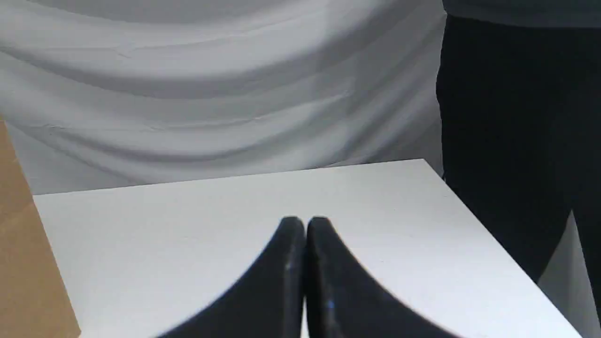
the spot at (x=413, y=287) vs the spot at (x=53, y=189) nearer: the spot at (x=413, y=287)
